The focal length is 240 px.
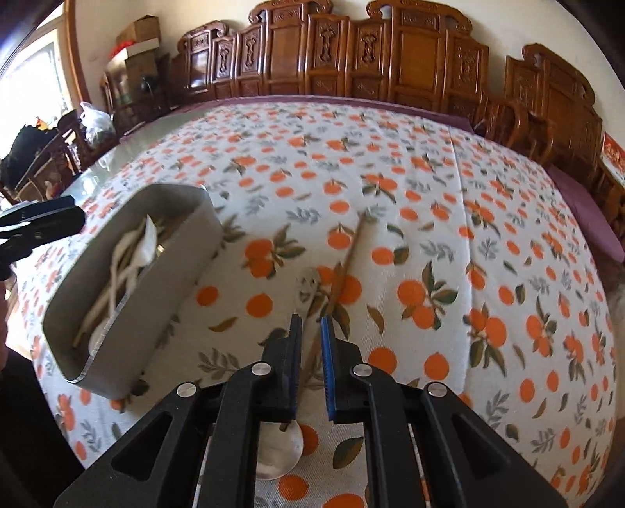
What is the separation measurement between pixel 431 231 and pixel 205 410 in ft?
0.79

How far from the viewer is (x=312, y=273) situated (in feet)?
0.65

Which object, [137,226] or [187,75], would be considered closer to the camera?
[137,226]

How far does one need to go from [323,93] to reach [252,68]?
0.50 metres

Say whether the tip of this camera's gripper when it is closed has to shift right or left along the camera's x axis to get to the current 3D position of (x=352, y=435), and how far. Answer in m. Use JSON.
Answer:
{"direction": "right", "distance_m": 0.024}

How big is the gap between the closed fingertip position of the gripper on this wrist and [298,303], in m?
0.06

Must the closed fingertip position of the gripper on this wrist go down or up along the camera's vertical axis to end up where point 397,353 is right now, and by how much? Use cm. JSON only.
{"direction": "down", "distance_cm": 2.6}

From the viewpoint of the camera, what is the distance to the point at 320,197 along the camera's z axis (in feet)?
0.87

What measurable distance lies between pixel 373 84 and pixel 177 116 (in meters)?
0.90

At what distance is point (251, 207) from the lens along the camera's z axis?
260 mm

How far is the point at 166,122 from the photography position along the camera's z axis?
2.121 ft

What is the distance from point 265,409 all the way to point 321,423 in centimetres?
8.6

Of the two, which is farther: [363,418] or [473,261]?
[473,261]

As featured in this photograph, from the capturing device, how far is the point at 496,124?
0.55 m

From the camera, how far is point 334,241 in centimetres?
22.1

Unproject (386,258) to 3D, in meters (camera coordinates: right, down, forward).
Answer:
(0.066, -0.004, 0.205)

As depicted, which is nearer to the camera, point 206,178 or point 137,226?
point 137,226

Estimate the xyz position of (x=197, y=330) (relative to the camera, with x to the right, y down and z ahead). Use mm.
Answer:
(-90, 53, 171)

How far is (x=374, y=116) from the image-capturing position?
18.18 inches

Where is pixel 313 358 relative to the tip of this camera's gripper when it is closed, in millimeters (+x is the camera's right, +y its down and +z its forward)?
(1, 28, 26)

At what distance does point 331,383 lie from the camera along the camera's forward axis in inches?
2.99

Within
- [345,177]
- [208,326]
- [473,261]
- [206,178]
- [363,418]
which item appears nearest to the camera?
[363,418]

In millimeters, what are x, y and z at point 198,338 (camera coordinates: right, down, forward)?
(-87, 58, 166)

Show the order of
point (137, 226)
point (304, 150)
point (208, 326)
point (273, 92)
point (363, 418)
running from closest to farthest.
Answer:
point (363, 418), point (208, 326), point (137, 226), point (304, 150), point (273, 92)

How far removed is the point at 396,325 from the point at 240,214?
0.635 feet

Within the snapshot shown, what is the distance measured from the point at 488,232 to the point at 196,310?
0.31 m

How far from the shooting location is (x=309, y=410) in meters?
0.13
